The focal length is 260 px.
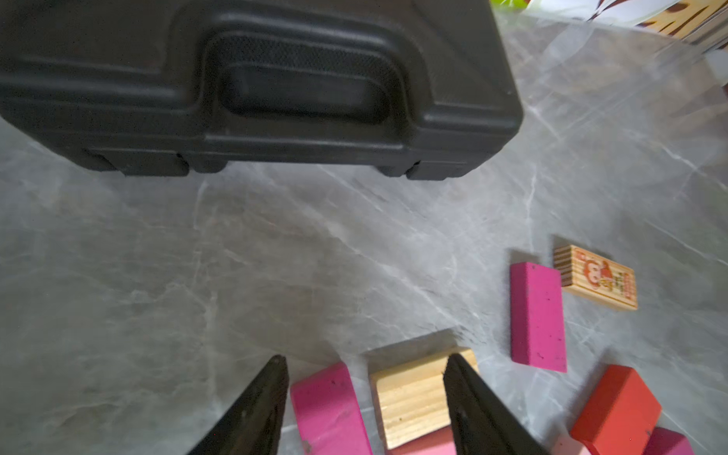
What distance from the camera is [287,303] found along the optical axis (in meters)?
0.14

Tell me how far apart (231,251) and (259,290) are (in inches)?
1.00

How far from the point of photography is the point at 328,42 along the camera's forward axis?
4.94 inches

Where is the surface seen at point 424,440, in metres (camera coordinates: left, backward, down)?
(-0.030, -0.134, 0.100)

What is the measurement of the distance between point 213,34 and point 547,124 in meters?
0.27

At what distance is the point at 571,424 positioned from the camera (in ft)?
0.55

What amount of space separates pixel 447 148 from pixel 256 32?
107 mm

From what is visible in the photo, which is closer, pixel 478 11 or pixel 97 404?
pixel 97 404

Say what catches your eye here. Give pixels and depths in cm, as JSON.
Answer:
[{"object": "plain wood block", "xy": [410, 400], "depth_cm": 13.6}, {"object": "counter", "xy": [195, 255], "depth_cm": 14.0}, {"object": "magenta block", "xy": [329, 405], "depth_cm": 12.6}, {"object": "black case", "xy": [253, 85], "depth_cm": 13.0}]

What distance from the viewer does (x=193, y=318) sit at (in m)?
0.13

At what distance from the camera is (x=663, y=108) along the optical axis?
305 millimetres

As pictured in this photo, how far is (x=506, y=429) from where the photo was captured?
62mm

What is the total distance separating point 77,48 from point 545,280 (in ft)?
0.83

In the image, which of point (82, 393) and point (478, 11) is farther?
point (478, 11)

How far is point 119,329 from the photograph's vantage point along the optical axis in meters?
0.12

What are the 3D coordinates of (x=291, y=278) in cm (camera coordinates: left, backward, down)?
(4.1, -14.9, 2.7)

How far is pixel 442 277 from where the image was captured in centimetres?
17.3

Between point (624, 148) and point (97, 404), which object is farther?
point (624, 148)
